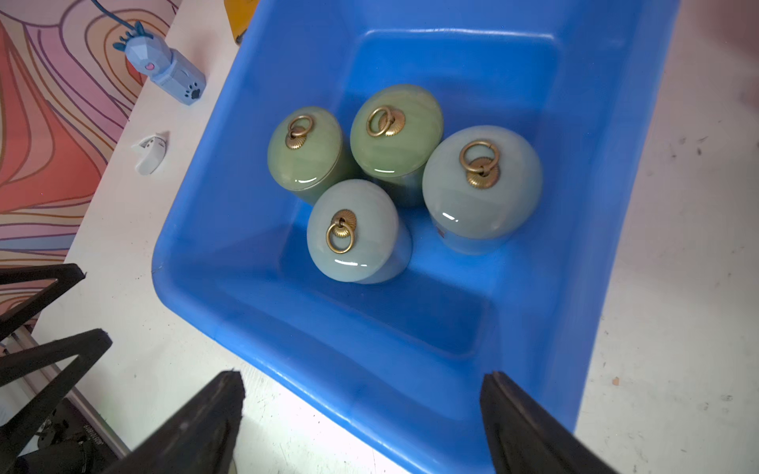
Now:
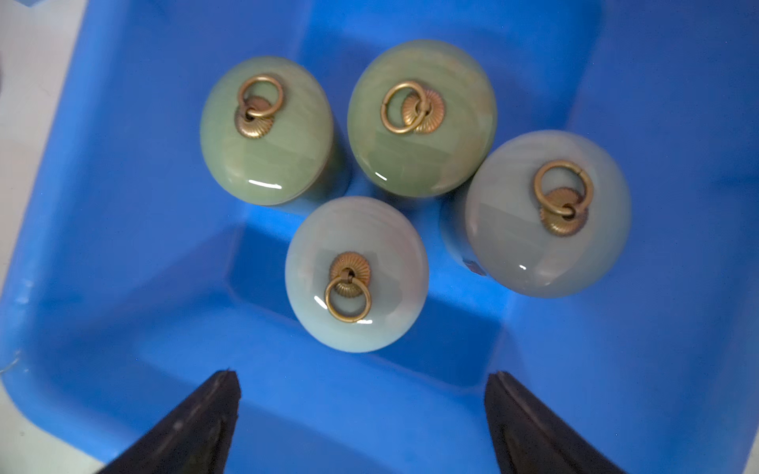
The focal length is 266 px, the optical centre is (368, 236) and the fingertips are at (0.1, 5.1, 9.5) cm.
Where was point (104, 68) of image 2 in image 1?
[224, 120]
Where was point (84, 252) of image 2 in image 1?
[201, 217]
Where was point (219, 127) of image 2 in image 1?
[277, 145]
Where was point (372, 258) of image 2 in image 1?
[357, 212]
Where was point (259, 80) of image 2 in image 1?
[299, 117]
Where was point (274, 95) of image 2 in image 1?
[307, 124]
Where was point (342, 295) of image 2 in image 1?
[337, 236]
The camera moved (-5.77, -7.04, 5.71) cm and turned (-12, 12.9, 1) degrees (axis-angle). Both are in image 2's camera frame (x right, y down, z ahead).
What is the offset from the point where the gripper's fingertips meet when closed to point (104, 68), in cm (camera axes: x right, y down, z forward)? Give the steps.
Same point in image 1: (224, 120)
Lens distortion: small, but non-square pixels can throw off triangulation
Depth ≈ 13.6 cm
Right of the camera ≈ -13.5 cm
Down from the camera ≈ -8.0 cm
Offset = (right, down, depth) − fingertips = (-13.5, -8.0, 13.6) − (0.1, 5.1, 9.5) = (-13.6, -13.1, 4.1) cm
Between the fingers? no
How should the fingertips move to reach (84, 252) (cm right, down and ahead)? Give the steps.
Same point in image 1: (201, 217)
Lens distortion: small
With the camera's turn undone = (201, 217) rotated by (12, -12.9, -1) degrees = (90, 153)
Shift in y = 153 − 252 = -99 px
Pixels from centre = 153 − 236 = -83 px
Depth = (focal length × move down − pixels from centre × move ahead) / shift = (266 × (-7.04) − (-83) × 5.71) / (-99) = (-1872.64 − (-473.93)) / (-99) = -1398.71 / (-99) = 14.1 cm
Right of the camera = (x − centre x) × depth / focal length = (84 − 368) × 14.1 / 266 = -15.1 cm
Down from the camera = (y − centre y) × depth / focal length = (252 − 236) × 14.1 / 266 = 0.8 cm
Offset = (right, down, depth) − fingertips = (-15.1, 0.8, 14.1) − (0.1, 5.1, 9.5) = (-15.2, -4.3, 4.6) cm
Between the fingers? no
